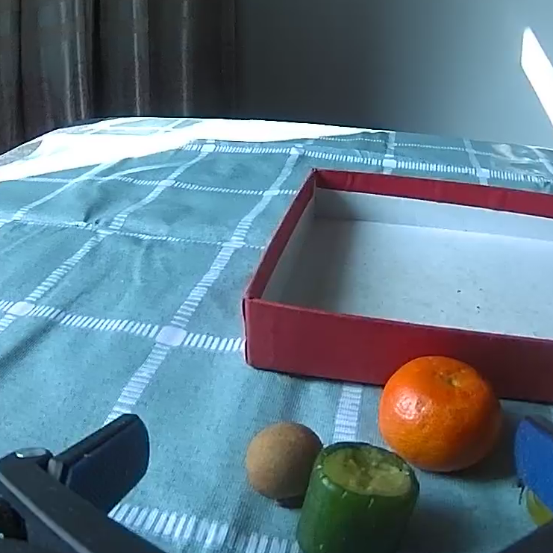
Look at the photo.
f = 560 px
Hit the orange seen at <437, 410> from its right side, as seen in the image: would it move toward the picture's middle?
Yes
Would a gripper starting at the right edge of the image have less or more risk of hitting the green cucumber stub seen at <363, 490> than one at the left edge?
More
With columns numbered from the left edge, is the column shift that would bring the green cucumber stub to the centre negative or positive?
Negative
